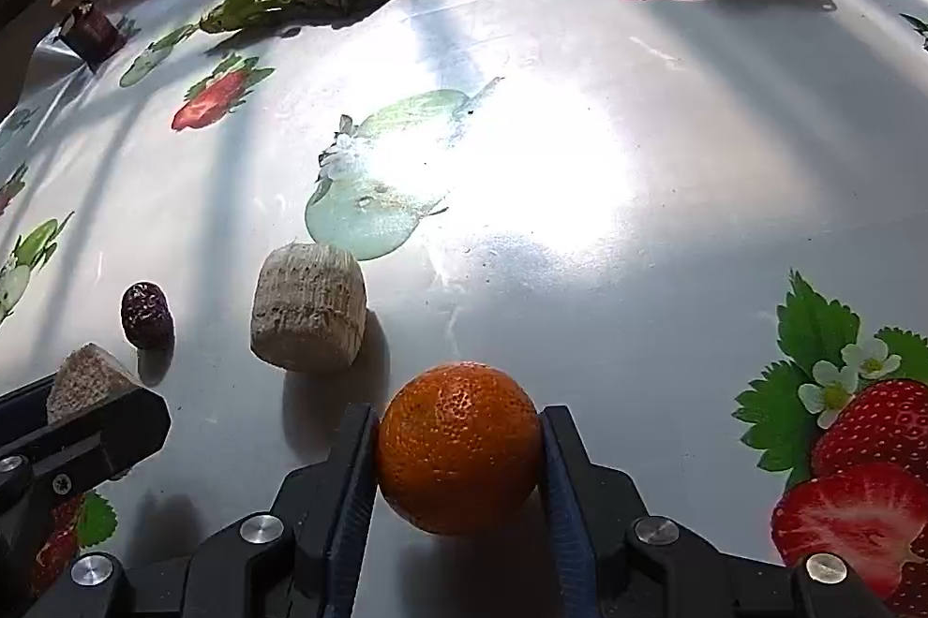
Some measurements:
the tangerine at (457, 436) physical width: 3.2 centimeters
